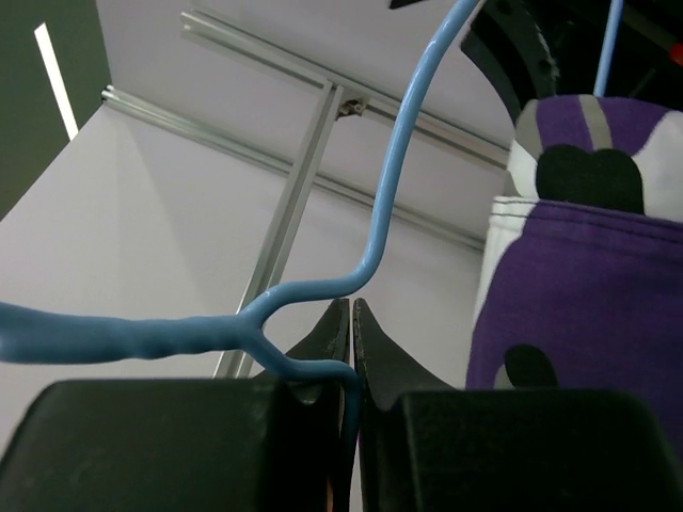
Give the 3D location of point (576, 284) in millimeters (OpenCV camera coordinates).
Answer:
(84, 10, 152)

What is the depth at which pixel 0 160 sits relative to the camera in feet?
7.132

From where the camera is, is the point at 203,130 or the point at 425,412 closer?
the point at 425,412

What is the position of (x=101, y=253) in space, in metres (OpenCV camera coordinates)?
(-0.427, -0.006, 0.720)

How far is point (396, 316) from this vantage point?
846 millimetres

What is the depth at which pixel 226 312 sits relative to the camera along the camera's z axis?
74.0 cm

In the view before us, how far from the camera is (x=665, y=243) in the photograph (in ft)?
0.457

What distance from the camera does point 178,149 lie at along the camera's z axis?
870 mm

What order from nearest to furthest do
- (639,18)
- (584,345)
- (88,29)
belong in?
(584,345) → (639,18) → (88,29)

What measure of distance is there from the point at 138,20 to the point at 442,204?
671 mm

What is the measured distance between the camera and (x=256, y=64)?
2.036 feet

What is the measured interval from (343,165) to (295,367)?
834 millimetres

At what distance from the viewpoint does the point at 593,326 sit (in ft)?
0.490

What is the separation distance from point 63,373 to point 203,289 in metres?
0.241

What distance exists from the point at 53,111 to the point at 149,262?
2358 mm

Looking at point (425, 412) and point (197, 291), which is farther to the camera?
point (197, 291)

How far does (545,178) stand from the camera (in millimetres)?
164

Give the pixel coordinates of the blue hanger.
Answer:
[392, 160]
